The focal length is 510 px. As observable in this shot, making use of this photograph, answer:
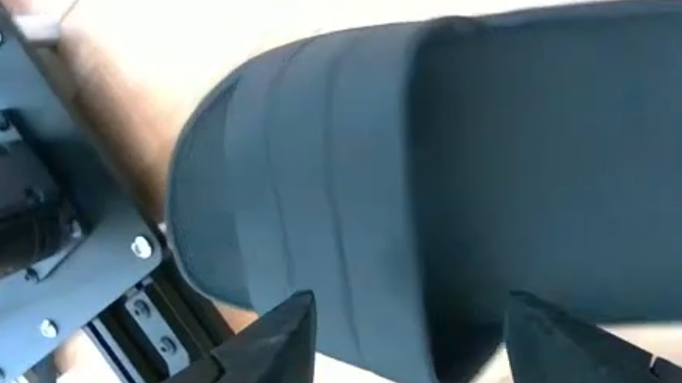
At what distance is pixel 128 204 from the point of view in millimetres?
216

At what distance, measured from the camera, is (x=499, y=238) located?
158 mm

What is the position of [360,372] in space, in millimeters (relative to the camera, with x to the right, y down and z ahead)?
(8, 79, 215)

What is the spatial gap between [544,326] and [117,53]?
0.204 metres

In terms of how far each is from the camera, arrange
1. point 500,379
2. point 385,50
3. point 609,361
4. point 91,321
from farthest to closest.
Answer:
point 91,321, point 500,379, point 385,50, point 609,361

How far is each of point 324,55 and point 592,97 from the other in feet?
0.247

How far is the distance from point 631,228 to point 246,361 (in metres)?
0.124

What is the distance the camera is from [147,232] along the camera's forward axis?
21.8 cm

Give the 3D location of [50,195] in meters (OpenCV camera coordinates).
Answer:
(-0.119, 0.002, 0.207)

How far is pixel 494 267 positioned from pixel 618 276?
0.121 ft

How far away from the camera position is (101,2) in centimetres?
21.2

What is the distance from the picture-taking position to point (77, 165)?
0.218 metres

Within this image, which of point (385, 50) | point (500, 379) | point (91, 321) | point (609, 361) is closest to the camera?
point (609, 361)

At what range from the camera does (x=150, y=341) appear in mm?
254

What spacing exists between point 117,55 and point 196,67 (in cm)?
4.2

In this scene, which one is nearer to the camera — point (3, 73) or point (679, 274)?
point (679, 274)

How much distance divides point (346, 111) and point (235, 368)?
0.079m

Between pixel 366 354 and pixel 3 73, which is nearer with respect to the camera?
pixel 366 354

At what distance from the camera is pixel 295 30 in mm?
179

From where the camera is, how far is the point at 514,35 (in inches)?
5.67

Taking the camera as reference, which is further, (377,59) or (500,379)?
(500,379)

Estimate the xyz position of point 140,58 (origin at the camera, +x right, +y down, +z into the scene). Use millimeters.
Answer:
(-83, -55, 213)

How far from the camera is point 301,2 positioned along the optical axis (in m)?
0.175
